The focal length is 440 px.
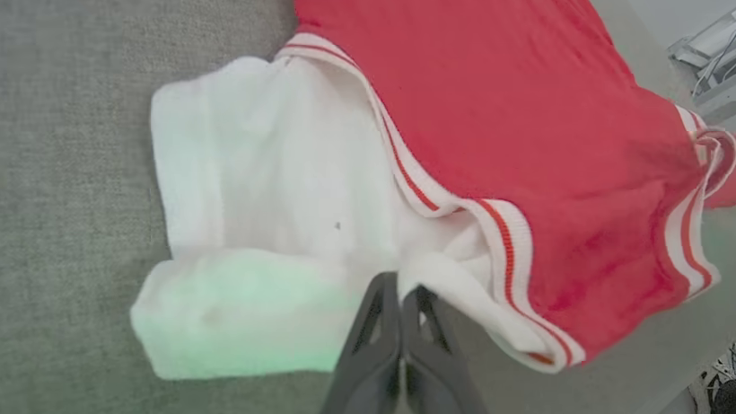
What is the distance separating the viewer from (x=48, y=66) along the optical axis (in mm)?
143

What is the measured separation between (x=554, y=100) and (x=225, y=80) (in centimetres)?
21.4

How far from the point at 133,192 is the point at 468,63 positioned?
189mm

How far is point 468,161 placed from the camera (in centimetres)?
21.8

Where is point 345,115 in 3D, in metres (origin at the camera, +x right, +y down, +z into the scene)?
(-0.009, -0.037, 0.178)

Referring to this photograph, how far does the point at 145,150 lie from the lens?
14.7cm

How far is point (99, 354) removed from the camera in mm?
128

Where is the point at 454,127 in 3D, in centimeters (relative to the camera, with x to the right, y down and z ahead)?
(4.4, -4.1, 22.4)

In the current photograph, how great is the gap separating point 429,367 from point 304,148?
0.106m

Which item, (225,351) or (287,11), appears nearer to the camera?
(225,351)

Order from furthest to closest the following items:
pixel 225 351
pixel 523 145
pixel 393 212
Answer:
pixel 523 145
pixel 393 212
pixel 225 351

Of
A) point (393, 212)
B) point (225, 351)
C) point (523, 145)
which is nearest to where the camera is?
point (225, 351)

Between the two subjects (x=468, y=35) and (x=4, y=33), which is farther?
(x=468, y=35)

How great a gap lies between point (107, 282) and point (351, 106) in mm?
106

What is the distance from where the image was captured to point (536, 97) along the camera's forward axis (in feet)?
0.902

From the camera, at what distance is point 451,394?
66 millimetres

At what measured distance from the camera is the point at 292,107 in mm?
165

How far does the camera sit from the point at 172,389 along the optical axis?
0.439 ft

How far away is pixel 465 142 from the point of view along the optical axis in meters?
0.223

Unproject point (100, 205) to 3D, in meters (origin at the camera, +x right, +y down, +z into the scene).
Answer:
(-0.079, -0.001, 0.137)

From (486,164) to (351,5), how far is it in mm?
103

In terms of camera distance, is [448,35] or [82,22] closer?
[82,22]

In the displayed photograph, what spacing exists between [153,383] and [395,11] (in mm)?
201
